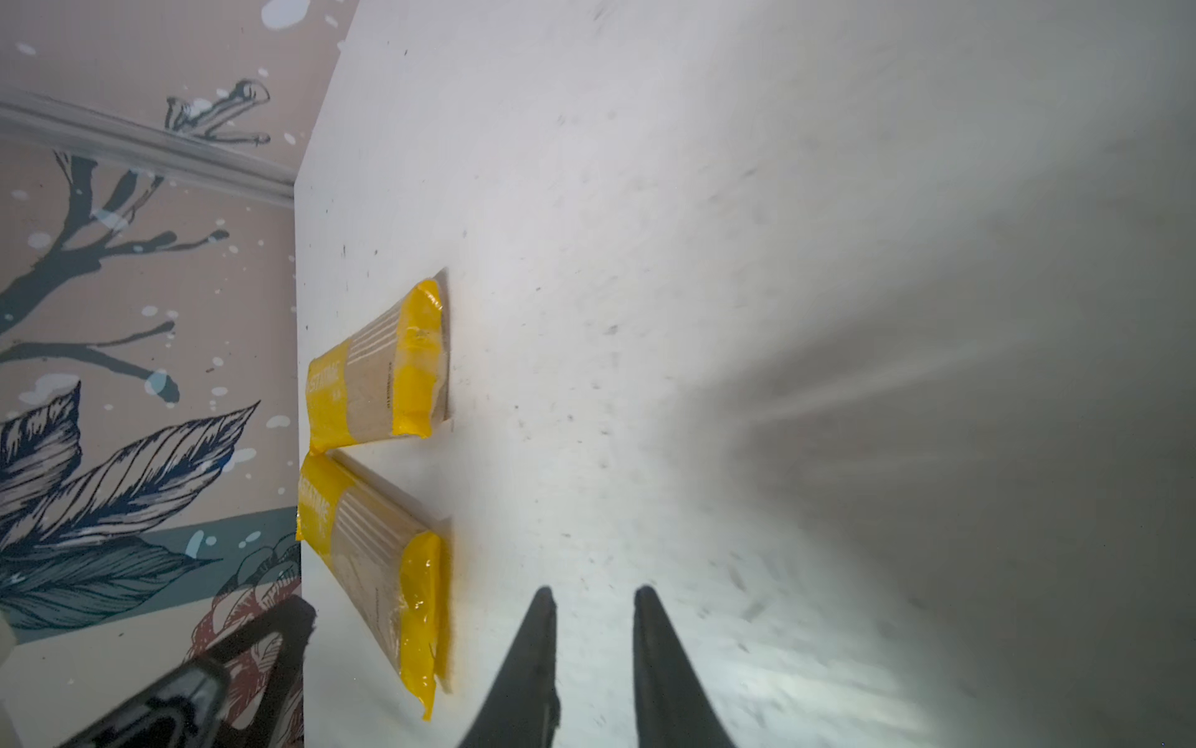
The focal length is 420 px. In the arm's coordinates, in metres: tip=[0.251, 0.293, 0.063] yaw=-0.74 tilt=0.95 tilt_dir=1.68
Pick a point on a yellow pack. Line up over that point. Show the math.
Yellow pack: pixel (380, 551)
Going straight down, the gripper lands at: (711, 554)
Gap right in the image ~ -0.220 m
Gap up in the image ~ -0.040 m
Image right, in the arm's axes = (cos(yaw), sin(yaw)) = (cos(-0.74), sin(-0.74)) = (0.738, -0.674)
Image up, in the arm's axes = (-sin(yaw), cos(yaw)) = (0.674, 0.738)
Move = gap right * image right + gap up * image up = -0.220 * (0.738, -0.674) + (-0.040) * (0.674, 0.738) = (-0.189, 0.119) m
New position = tip + move = (0.251, 0.293) + (-0.189, 0.119) = (0.062, 0.412) m
Length of the move = sqrt((-0.189)**2 + 0.119**2) = 0.223 m
Lined up already (within 0.02 m)? 0.223 >= 0.02, so no
